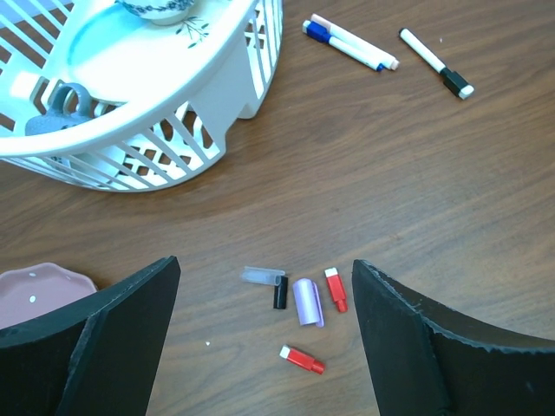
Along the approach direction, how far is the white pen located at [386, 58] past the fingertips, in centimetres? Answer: Depth-wise, along the approach, the white pen located at [386, 58] lies in front of the fingers by 29.5 cm.
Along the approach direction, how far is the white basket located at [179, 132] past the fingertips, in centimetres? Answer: Depth-wise, along the approach, the white basket located at [179, 132] lies in front of the fingers by 15.3 cm.
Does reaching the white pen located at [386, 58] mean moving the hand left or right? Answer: With the gripper as reference, the white pen located at [386, 58] sits to the right.
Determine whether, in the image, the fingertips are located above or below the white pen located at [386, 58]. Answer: The fingertips appear below the white pen located at [386, 58] in the image.
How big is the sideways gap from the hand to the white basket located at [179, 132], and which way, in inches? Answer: The side offset from the fingertips to the white basket located at [179, 132] works out to 3.0 in left.
